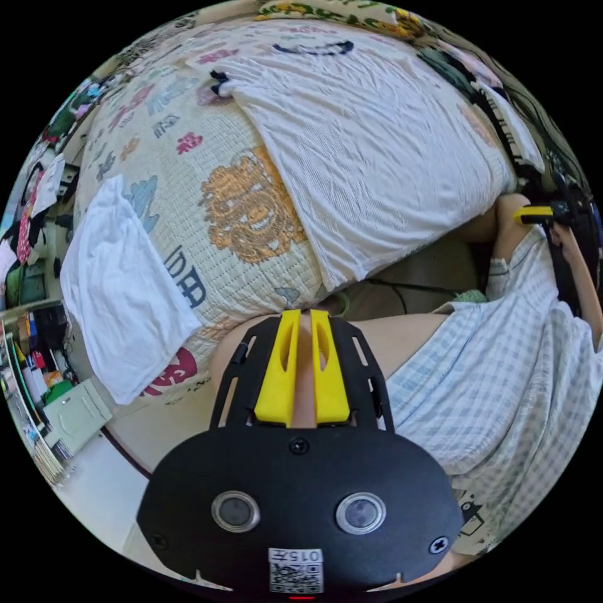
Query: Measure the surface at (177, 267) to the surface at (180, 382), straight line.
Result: 8.0 inches.
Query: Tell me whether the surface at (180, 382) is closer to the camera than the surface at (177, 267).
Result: No.
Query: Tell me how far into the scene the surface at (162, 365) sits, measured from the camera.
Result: 8.1 inches.
